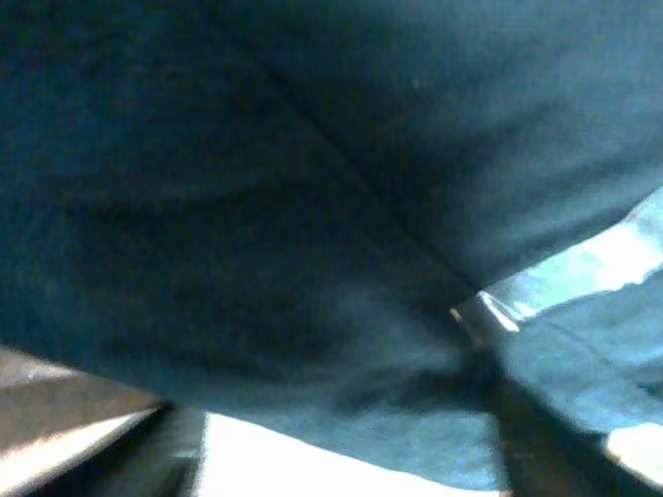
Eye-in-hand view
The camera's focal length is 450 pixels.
> Are the gripper fingertips closer than 7.6 cm to the black cloth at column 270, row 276? True or false?
true
